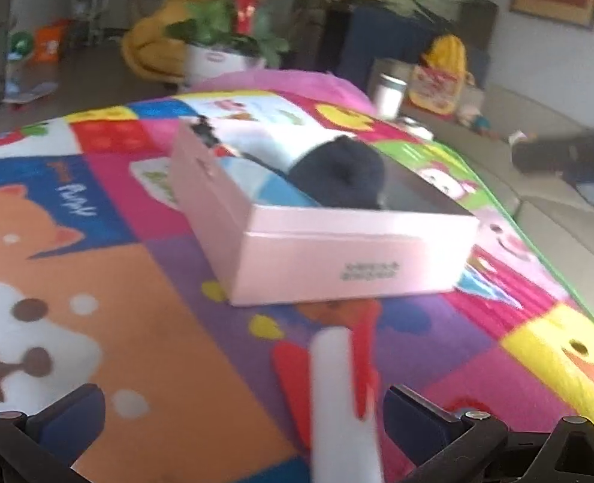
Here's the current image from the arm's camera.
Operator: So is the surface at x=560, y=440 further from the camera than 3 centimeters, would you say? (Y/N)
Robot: Y
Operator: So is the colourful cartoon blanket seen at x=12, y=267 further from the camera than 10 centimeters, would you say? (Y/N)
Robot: Y
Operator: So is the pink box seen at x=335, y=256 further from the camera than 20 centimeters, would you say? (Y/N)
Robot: Y
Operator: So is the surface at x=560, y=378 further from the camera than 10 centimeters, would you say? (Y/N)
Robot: Y
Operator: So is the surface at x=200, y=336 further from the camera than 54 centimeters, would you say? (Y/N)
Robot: N
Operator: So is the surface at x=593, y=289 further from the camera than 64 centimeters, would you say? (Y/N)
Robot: Y
